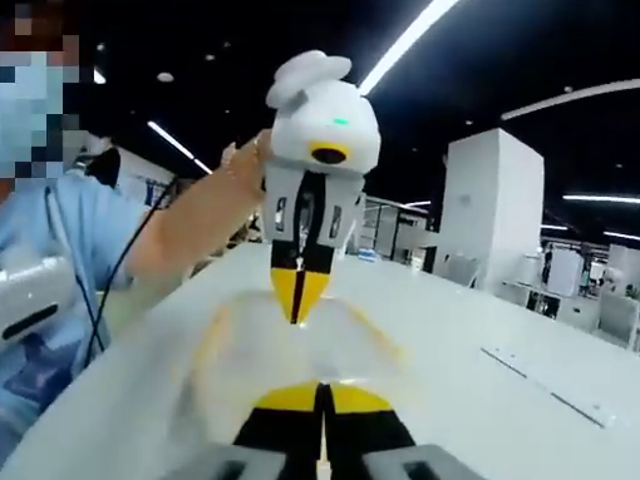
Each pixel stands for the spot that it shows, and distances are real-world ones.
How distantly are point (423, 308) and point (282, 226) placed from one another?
0.570 m

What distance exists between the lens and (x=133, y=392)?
0.527 ft

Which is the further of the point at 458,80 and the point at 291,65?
the point at 458,80

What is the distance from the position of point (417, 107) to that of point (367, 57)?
1065mm

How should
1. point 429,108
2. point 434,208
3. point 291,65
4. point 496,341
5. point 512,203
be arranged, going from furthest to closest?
point 434,208
point 429,108
point 512,203
point 496,341
point 291,65

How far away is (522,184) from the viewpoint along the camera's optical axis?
2.621 metres

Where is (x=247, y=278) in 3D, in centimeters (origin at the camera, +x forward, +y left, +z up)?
(69.8, 19.7, -10.4)

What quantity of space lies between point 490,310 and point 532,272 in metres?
2.010

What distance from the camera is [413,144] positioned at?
13.564 ft

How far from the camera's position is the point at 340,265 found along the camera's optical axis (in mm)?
1316

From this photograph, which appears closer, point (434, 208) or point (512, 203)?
point (512, 203)

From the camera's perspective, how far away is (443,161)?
412.9cm

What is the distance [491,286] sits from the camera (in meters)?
2.543

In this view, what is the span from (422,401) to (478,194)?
3338mm

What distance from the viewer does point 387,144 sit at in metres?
4.400

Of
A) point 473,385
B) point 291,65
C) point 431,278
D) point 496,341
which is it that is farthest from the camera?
point 431,278

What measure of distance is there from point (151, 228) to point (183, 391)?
9.10 inches

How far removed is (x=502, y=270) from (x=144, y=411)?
10.969 ft

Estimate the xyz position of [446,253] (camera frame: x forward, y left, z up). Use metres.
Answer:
(3.383, -1.748, -0.160)

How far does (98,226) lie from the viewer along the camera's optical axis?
0.877 ft

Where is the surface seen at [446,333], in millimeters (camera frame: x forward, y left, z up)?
(462, -253, -183)

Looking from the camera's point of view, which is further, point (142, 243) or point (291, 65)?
point (142, 243)

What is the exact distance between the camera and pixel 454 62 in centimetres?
199.6
